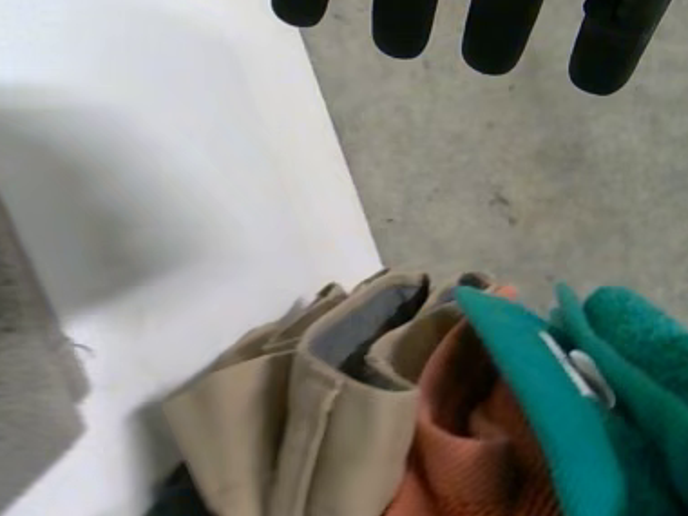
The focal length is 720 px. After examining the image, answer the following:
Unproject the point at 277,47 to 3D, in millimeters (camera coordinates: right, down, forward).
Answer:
(-48, -148, 514)

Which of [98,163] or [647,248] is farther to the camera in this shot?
[647,248]

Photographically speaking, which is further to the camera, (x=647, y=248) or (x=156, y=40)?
(x=647, y=248)

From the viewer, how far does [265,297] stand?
0.357 m

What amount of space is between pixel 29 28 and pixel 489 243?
0.420m

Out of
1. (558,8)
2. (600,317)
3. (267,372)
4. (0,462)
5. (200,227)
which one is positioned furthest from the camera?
(558,8)

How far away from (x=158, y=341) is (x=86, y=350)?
41 millimetres

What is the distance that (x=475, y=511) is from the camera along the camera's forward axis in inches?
6.99

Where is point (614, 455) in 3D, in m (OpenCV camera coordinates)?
(0.063, 0.046, 0.171)

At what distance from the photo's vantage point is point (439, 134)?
22.97 inches

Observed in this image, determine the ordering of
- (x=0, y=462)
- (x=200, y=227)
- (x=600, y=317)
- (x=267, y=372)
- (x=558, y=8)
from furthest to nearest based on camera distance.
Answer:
(x=558, y=8)
(x=200, y=227)
(x=600, y=317)
(x=267, y=372)
(x=0, y=462)

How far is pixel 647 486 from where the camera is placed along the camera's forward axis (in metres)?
0.165

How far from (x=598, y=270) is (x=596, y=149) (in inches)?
3.64

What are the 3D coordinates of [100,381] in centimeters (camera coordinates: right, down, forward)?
(-7.8, 3.9, 22.0)

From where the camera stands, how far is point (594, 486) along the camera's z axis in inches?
6.17

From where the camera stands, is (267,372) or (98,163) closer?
(267,372)

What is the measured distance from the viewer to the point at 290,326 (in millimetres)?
309

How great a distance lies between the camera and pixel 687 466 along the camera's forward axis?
0.161m

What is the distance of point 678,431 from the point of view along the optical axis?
16.8 centimetres

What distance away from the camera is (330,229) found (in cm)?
50.1

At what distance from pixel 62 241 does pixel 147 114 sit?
0.313 feet

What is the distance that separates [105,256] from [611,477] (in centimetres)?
17.1

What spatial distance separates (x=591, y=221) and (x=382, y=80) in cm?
19.5
